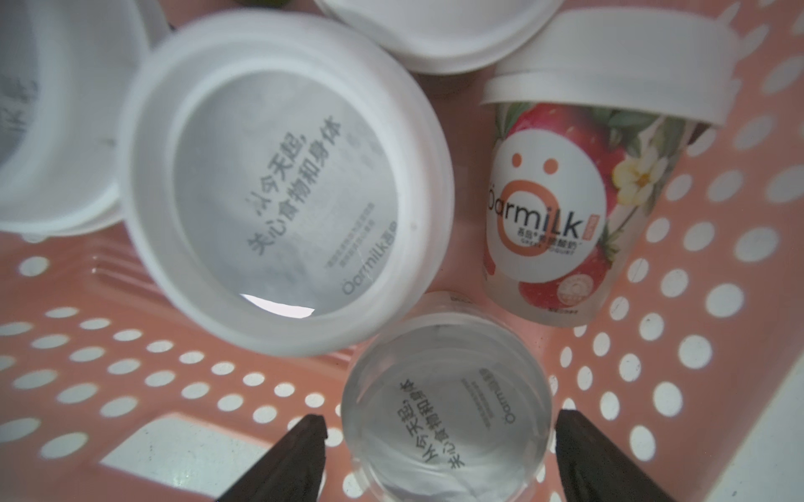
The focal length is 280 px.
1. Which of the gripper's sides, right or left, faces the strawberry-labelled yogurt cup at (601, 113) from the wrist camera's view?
Right
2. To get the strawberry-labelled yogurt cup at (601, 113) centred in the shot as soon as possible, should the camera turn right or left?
Right
